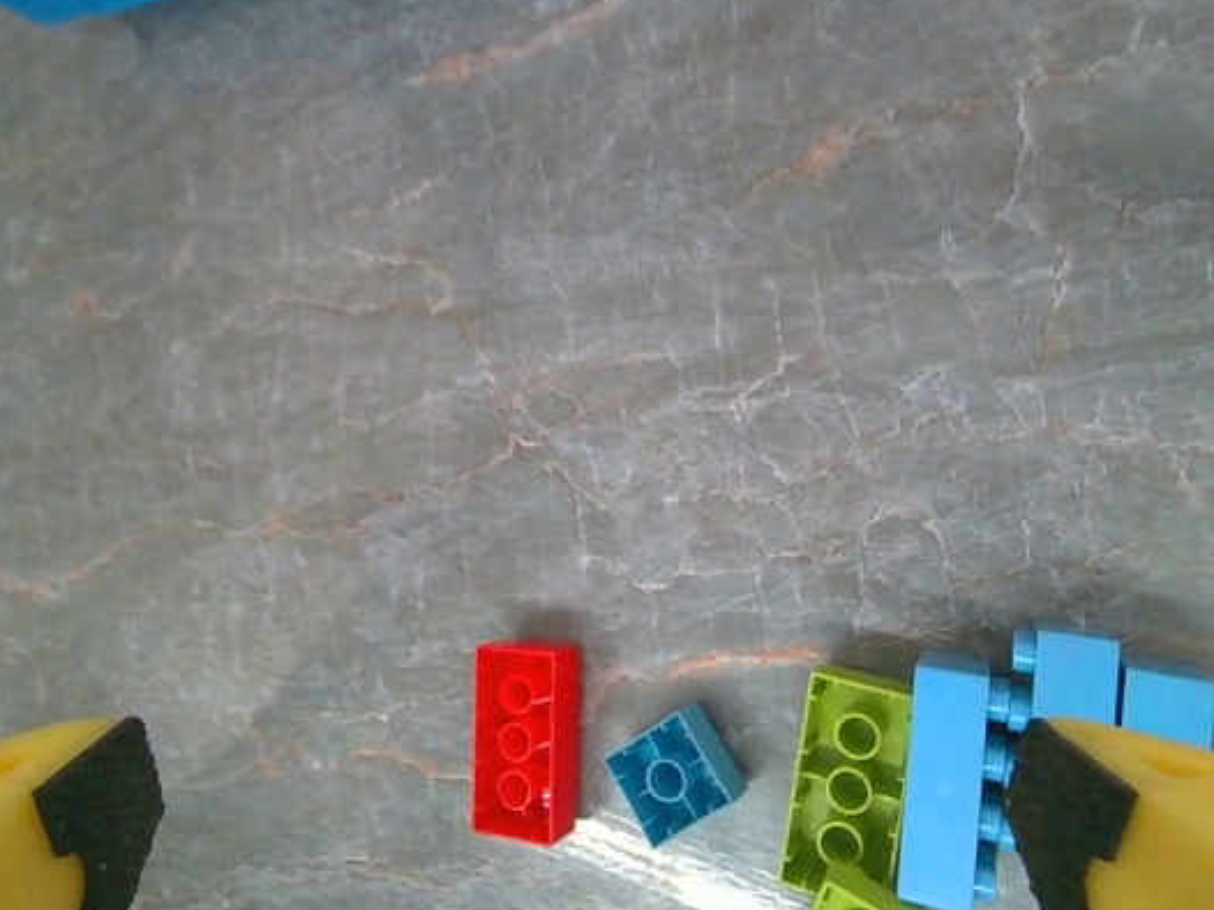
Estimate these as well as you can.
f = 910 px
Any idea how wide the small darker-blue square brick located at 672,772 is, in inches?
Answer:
1.4 inches
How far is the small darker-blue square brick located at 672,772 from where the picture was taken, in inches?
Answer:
11.4 inches
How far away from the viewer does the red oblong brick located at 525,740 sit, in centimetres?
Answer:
31.5 centimetres
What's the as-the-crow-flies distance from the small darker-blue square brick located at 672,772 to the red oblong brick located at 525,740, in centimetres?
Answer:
5.5 centimetres
